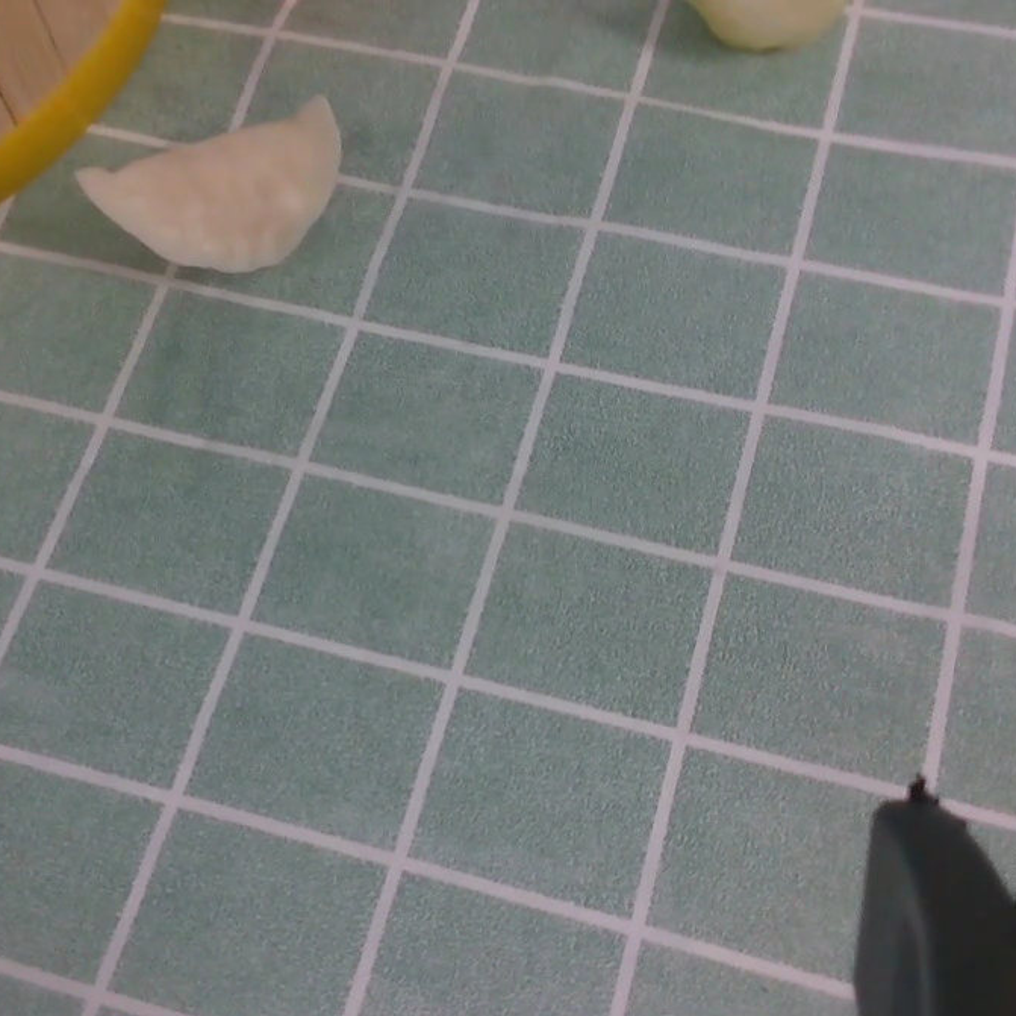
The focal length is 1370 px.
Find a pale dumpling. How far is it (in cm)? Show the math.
Position in the image: (218, 202)
Opposite edges: (129, 232), (337, 167)
Size in pixels = √((337 - 129)² + (232 - 167)²) = 218 px
True size ≈ 5.1 cm
Depth = focal length · true size / size in pixels = 1370 · 5.1 / 218 = 32.1 cm
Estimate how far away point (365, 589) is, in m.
0.303
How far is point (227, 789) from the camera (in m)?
0.287
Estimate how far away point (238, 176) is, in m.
0.318
